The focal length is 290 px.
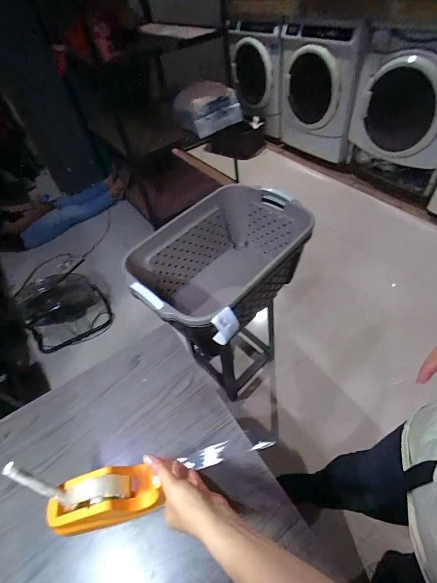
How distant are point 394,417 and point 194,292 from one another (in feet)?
3.077

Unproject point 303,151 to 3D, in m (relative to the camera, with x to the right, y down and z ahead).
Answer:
(0.754, -1.238, 2.608)

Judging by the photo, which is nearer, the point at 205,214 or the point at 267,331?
the point at 205,214

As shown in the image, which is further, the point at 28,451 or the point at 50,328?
the point at 50,328

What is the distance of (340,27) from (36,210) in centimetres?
247.8

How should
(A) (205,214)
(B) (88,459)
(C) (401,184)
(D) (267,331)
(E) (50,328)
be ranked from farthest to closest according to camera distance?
(C) (401,184) > (E) (50,328) > (D) (267,331) > (A) (205,214) > (B) (88,459)

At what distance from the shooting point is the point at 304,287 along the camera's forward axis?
6.066 ft

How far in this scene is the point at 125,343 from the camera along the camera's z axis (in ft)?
6.121

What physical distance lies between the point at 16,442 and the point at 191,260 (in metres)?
0.717

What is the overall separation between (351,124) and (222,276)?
1.807 metres

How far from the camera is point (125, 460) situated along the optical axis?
0.547m

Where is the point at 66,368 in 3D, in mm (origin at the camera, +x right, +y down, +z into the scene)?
(-874, 440, 1689)

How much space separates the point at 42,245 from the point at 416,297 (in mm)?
2598

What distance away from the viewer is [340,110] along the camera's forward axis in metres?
2.309

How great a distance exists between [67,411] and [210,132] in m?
2.018

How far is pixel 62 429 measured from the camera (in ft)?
1.939

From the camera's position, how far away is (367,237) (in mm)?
2062

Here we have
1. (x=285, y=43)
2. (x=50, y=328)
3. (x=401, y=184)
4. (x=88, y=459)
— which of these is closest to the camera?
(x=88, y=459)

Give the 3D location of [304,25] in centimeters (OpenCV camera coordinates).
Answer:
(51.5, -158.9, 176.2)

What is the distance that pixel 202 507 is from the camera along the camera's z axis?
36.4cm

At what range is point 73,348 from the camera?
170.0 cm

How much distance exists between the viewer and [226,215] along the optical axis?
109.7 cm

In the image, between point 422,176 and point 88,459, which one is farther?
point 422,176
